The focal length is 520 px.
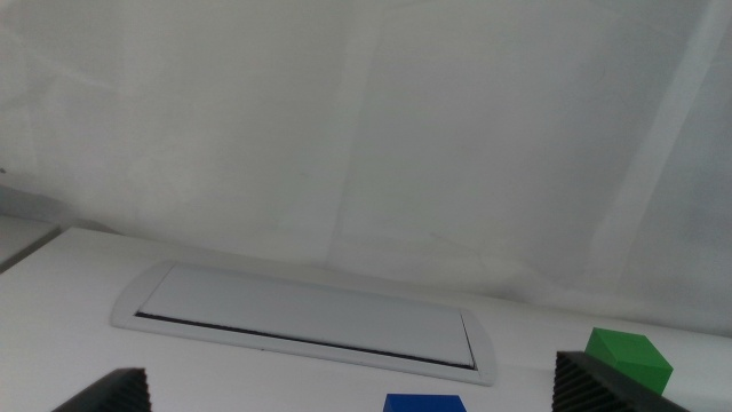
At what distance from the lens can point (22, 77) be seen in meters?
0.512

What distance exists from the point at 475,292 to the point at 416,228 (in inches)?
4.19

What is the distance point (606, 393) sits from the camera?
8.9cm

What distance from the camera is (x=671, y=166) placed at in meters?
0.539

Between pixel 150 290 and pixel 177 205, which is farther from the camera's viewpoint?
pixel 177 205

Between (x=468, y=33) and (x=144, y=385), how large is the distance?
0.451 metres

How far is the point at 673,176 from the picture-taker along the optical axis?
544 millimetres

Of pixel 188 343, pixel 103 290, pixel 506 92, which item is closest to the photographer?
pixel 188 343

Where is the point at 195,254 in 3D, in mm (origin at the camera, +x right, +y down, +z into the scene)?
(-185, 52, 564)

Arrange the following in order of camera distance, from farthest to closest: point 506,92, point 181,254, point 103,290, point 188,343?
point 181,254
point 506,92
point 103,290
point 188,343

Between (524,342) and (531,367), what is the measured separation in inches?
1.62

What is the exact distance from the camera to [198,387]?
37.7cm

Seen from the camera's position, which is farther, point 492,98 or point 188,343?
point 492,98

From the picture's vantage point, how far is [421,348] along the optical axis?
47.2 cm

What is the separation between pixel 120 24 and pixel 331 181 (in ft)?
0.811

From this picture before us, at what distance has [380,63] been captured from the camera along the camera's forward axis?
49.3cm

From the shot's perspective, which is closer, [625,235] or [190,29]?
[190,29]

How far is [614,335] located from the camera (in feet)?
1.440

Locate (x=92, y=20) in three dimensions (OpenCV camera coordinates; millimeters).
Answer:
(-255, -175, 487)

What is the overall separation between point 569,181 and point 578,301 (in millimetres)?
153

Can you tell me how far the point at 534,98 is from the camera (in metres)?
0.507

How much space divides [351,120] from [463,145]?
11.6 centimetres

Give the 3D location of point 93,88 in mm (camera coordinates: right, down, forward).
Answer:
(-268, -116, 515)
